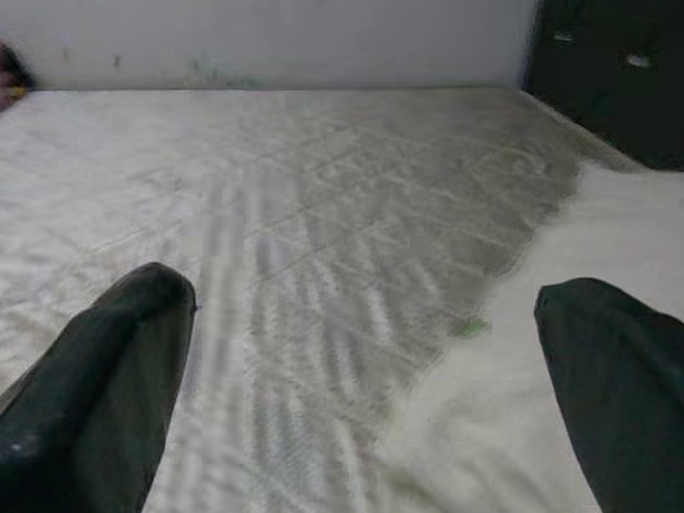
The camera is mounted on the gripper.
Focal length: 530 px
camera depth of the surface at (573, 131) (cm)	111.6
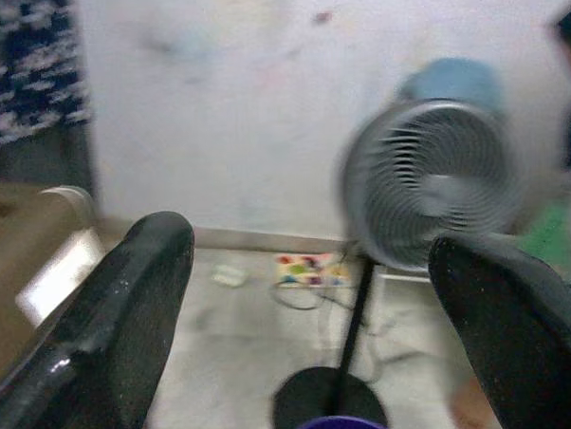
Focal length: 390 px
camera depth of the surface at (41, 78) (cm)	89.9
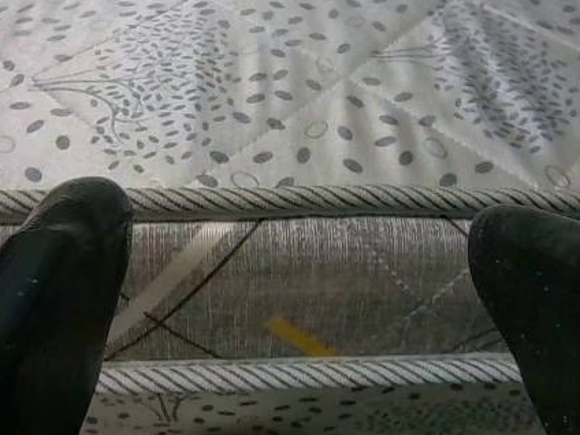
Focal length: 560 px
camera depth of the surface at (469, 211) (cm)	20.5
